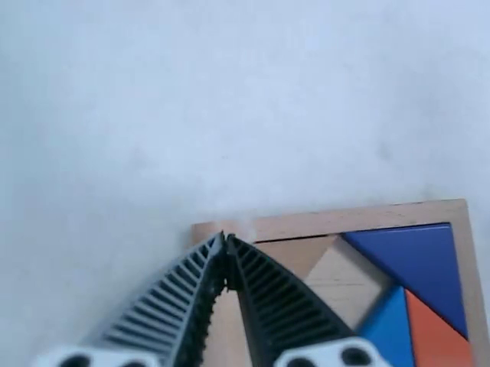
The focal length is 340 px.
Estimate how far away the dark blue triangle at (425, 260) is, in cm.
15.1
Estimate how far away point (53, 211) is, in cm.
14.6
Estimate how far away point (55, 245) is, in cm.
14.4
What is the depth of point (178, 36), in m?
0.16
